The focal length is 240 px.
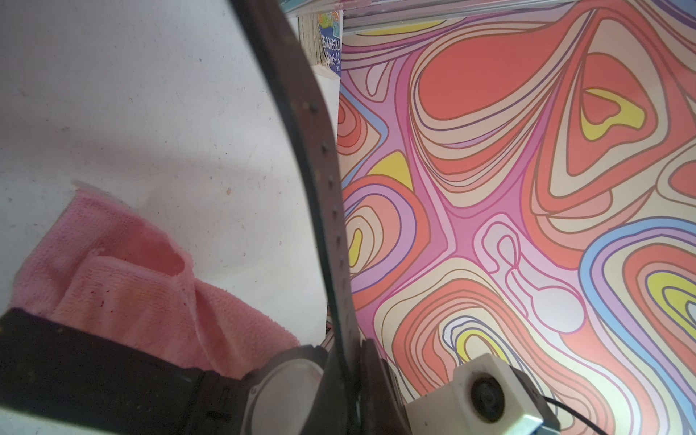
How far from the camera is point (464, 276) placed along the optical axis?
1.766 feet

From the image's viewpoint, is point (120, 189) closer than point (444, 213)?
Yes

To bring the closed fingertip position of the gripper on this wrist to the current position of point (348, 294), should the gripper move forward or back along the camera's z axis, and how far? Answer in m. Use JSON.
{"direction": "back", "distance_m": 0.030}

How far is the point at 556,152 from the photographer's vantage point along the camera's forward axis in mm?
481

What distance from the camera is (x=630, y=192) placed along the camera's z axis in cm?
44.6

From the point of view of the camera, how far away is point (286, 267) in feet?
1.313

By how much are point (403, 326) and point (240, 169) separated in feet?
1.634

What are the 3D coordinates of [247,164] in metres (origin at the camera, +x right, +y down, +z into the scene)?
(-0.124, -0.057, 0.296)

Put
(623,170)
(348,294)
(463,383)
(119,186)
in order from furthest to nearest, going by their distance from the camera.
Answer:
(623,170), (119,186), (463,383), (348,294)

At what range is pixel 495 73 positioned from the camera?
51.3cm

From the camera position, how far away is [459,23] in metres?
0.534

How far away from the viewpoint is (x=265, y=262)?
0.344 meters

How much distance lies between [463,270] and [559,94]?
381 millimetres

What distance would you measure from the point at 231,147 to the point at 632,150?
2.219 feet

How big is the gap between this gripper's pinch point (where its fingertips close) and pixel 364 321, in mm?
562

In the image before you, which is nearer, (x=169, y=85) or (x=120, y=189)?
(x=120, y=189)

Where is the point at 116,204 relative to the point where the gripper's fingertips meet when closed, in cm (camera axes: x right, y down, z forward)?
(-16.7, -5.7, 7.9)

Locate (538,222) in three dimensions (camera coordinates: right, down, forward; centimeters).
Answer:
(38.3, 1.4, 49.2)

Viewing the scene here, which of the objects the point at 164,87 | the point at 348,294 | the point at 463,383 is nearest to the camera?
the point at 348,294

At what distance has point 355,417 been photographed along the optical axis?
6.6cm

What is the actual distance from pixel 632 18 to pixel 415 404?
72.0 centimetres

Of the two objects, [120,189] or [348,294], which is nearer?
[348,294]

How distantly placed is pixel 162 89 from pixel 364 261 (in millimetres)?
502

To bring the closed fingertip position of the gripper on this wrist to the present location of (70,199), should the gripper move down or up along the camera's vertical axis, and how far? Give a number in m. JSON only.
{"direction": "up", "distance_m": 0.059}

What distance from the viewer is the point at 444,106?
1.791ft

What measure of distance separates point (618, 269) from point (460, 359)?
34.1 centimetres

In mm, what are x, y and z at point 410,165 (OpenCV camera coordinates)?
(144, -107, 571)
